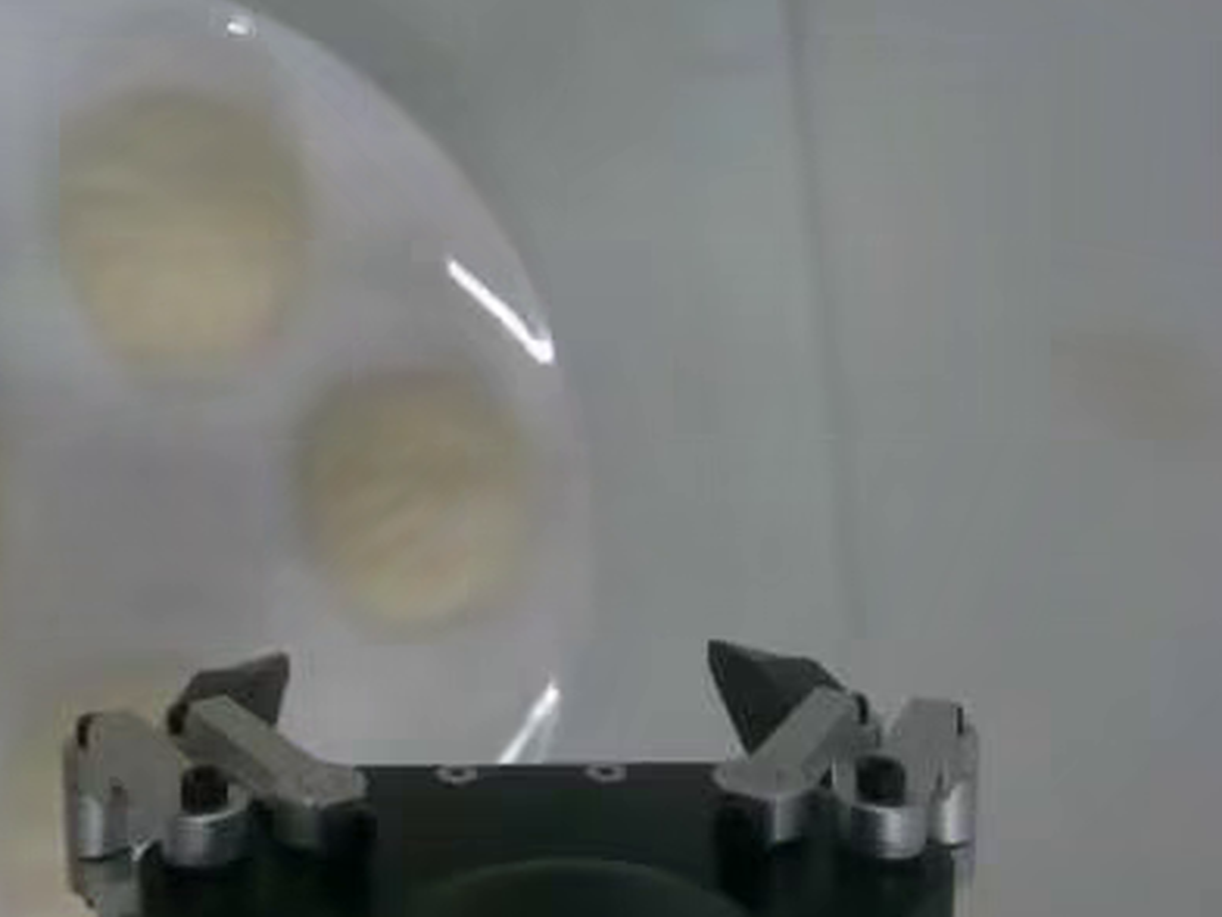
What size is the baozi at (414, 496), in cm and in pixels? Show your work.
Real size: about 8.4 cm
Opposite edges: (404, 376), (425, 628)
Apparent size = sqrt((425 - 404)^2 + (628 - 376)^2) = 253 px
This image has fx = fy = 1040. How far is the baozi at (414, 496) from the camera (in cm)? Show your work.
Distance from the camera = focal length * real size / apparent size = 1040 * 8.4 / 253 = 34.5 cm
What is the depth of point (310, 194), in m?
0.33
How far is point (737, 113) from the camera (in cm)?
45.1
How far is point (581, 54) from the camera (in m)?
0.41
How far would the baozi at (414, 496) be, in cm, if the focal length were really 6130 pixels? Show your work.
Distance from the camera = focal length * real size / apparent size = 6130 * 8.4 / 253 = 203.5 cm
